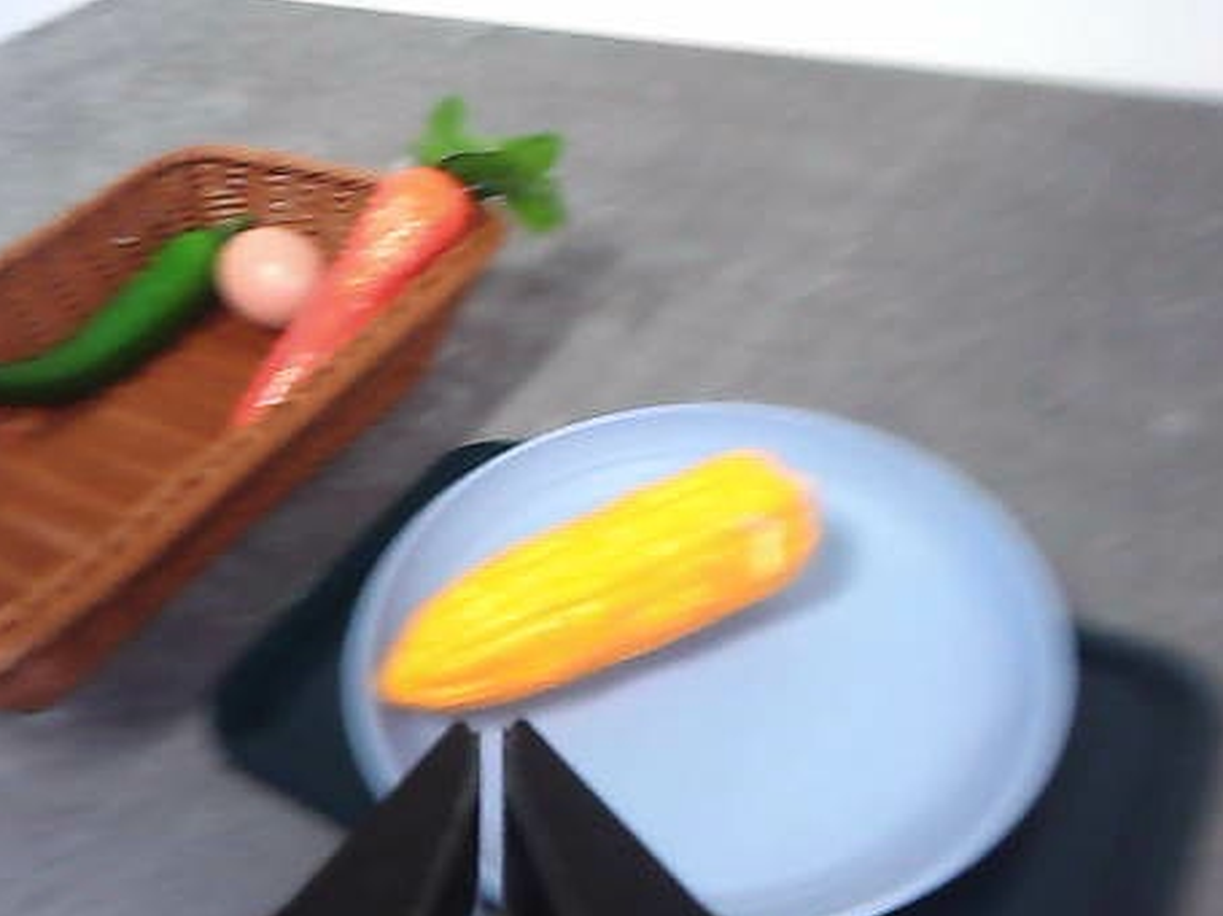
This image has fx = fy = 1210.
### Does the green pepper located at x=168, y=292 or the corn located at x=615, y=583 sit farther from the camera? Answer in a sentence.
Comparing how far the green pepper located at x=168, y=292 and the corn located at x=615, y=583 are from the camera, the farther is the green pepper.

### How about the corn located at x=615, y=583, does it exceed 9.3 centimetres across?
Nope.

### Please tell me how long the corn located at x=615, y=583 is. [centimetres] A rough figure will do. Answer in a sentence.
In the real world, the longest dimension of the corn located at x=615, y=583 is about 14 centimetres.

